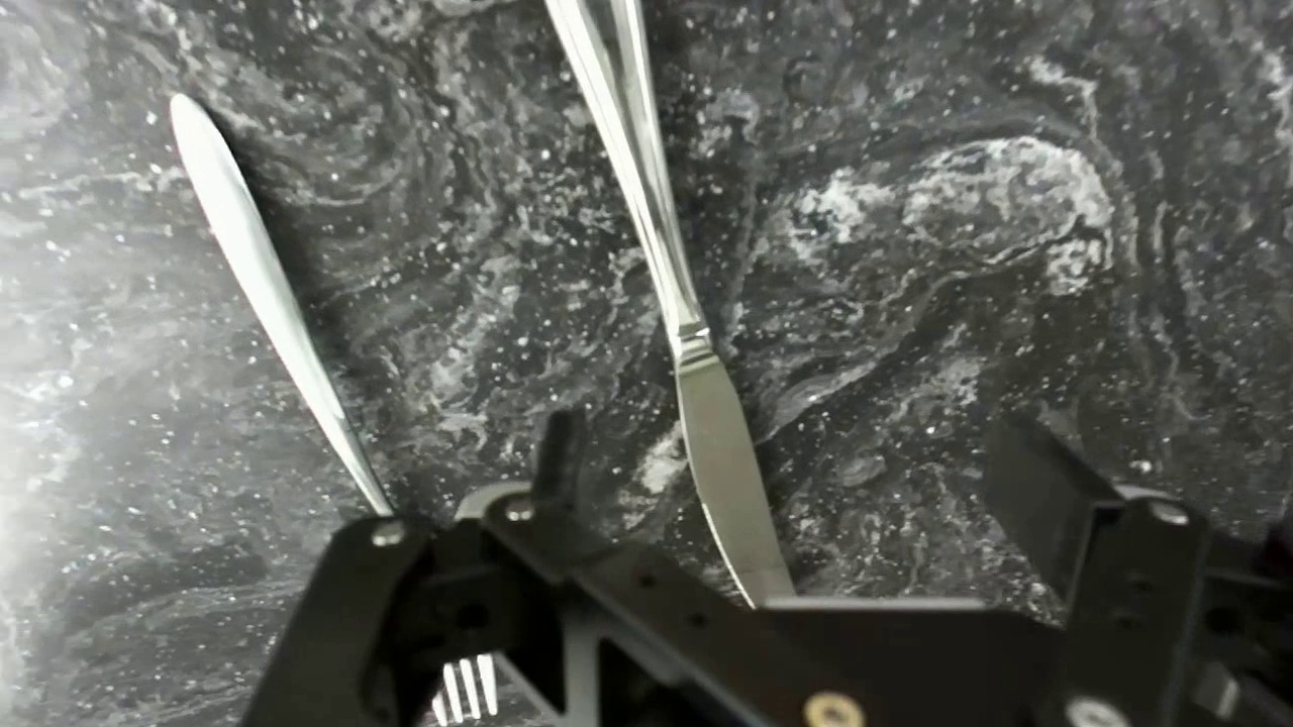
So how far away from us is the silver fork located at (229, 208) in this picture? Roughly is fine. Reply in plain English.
The distance between the lens and the silver fork located at (229, 208) is 19 cm.
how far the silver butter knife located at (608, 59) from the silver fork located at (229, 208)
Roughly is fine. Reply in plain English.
Going straight from the silver butter knife located at (608, 59) to the silver fork located at (229, 208) covers 10 cm.
